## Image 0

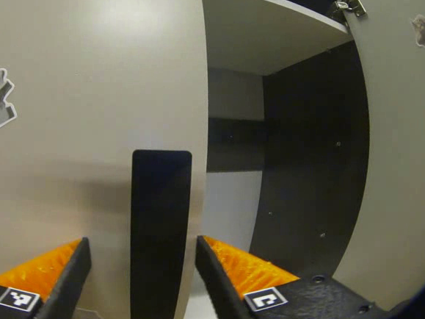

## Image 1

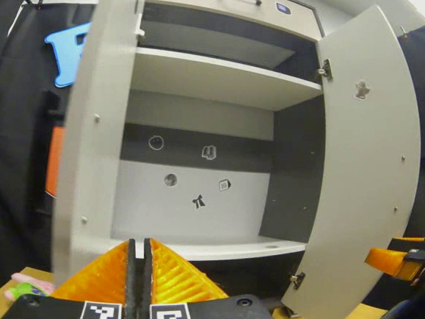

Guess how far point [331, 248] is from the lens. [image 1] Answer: About 41.7 centimeters
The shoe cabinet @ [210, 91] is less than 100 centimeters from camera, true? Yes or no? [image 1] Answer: Yes
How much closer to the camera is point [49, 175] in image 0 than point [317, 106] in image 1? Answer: 42.9 centimeters
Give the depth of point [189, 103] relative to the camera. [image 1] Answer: About 63.1 centimeters
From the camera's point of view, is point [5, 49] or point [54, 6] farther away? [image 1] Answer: Point [54, 6]
